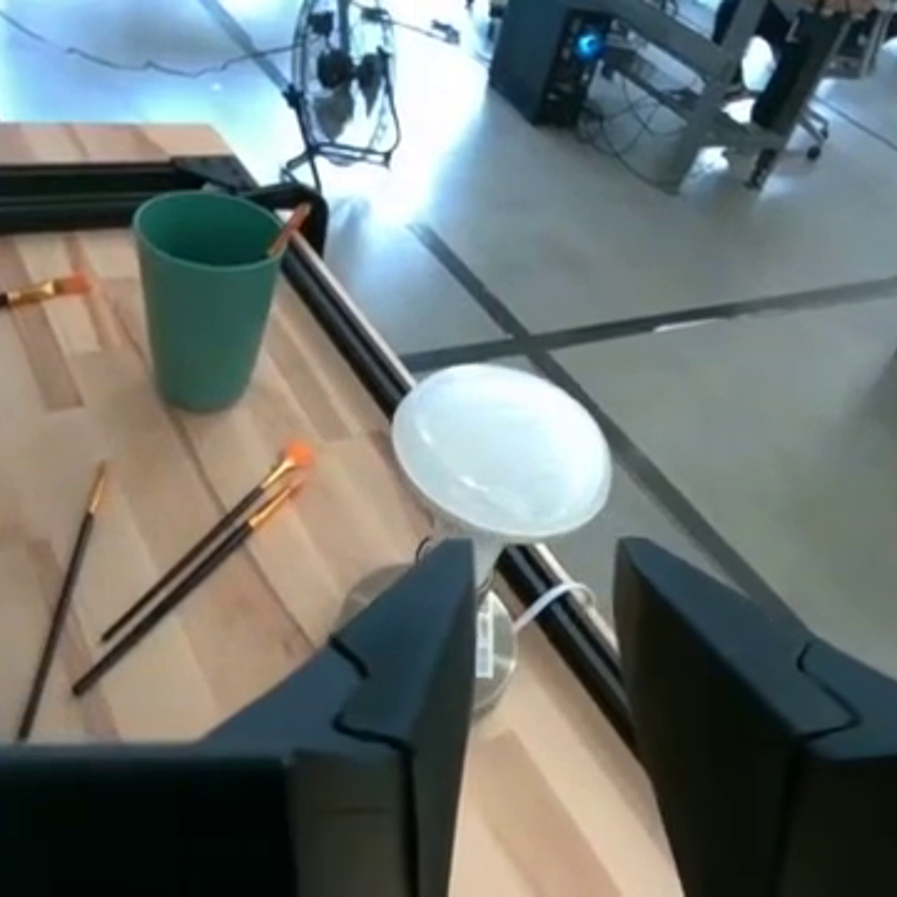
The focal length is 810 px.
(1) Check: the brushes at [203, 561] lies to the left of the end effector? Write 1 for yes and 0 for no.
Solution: 1
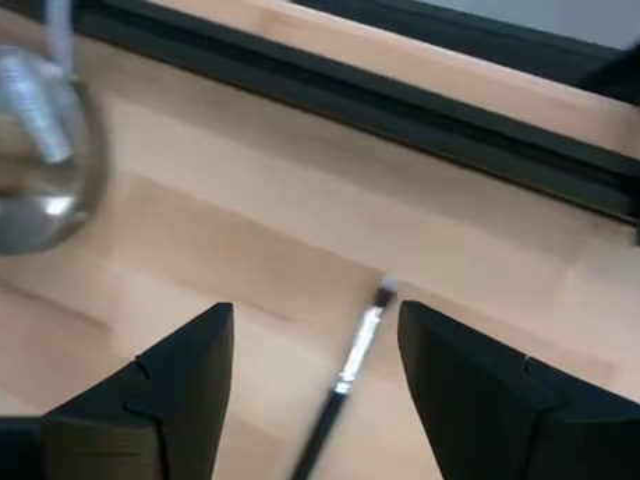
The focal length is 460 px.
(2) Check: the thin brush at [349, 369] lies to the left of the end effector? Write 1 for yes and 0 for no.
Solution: 0
